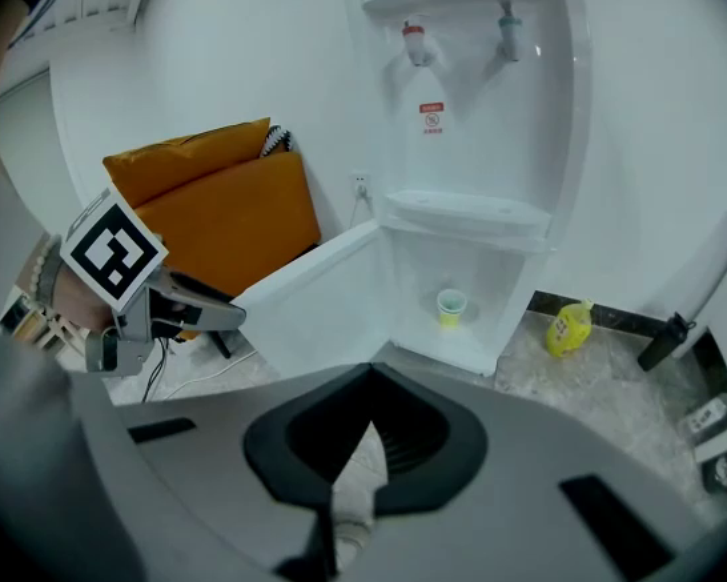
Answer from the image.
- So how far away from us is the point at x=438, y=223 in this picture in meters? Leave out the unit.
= 0.268
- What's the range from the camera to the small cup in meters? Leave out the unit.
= 0.507
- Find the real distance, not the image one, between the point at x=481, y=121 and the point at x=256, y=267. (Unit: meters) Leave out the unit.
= 0.732
